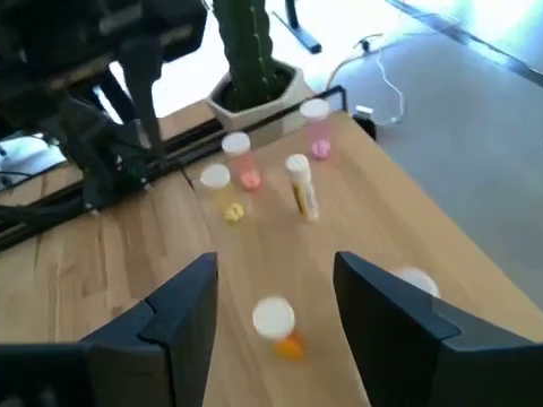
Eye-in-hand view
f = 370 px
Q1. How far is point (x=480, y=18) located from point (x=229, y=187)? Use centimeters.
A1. around 245.2 centimeters

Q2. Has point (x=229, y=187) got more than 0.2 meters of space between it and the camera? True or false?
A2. true

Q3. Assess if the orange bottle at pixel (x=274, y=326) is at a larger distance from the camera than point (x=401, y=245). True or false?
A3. false

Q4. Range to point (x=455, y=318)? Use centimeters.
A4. around 6.9 centimeters

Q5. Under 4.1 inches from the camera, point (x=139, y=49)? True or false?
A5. false

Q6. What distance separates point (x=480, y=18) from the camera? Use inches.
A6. around 85.6 inches

